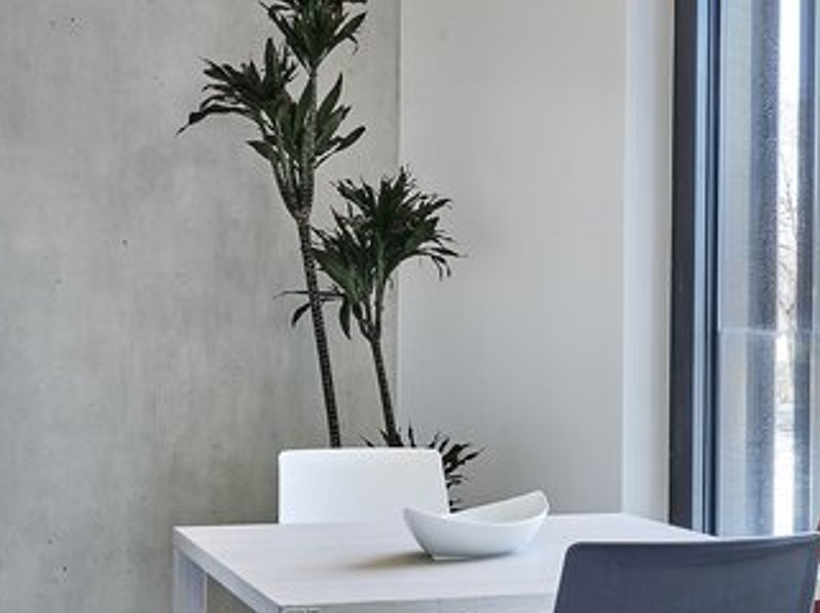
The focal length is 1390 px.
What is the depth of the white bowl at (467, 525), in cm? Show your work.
Opposite edges: (405, 526), (550, 506)
Physical size ≈ 25.5 cm
Size in pixels = √((550 − 405)² + (526 − 506)²) = 146 px
Depth = focal length × physical size ÷ size in pixels = 1390 × 25.5 ÷ 146 = 242.8 cm
